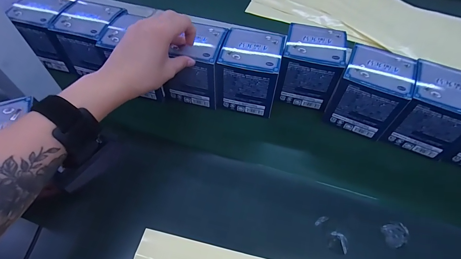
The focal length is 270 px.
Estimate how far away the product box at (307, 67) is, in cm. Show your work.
Opposite edges: (321, 27), (304, 107)
Real size ≈ 12.0 cm
Size in pixels = sqrt((321 - 304)^2 + (107 - 27)^2) = 82 px
Depth = focal length * real size / size in pixels = 270 * 12.0 / 82 = 39.5 cm
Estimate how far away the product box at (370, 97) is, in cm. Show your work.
Opposite edges: (391, 52), (355, 133)
Real size ≈ 12.0 cm
Size in pixels = sqrt((391 - 355)^2 + (133 - 52)^2) = 89 px
Depth = focal length * real size / size in pixels = 270 * 12.0 / 89 = 36.4 cm
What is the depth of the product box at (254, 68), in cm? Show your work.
Opposite edges: (254, 30), (237, 111)
Real size ≈ 12.0 cm
Size in pixels = sqrt((254 - 237)^2 + (111 - 30)^2) = 83 px
Depth = focal length * real size / size in pixels = 270 * 12.0 / 83 = 39.0 cm
